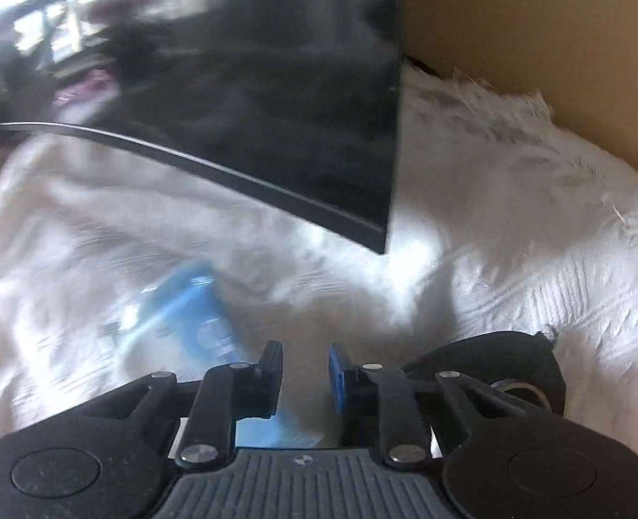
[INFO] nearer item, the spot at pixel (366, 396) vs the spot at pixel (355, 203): The spot at pixel (366, 396).
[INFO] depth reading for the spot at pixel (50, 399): 0.215 meters.
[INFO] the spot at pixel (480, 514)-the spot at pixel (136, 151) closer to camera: The spot at pixel (480, 514).
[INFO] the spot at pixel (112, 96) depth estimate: 0.213 meters.
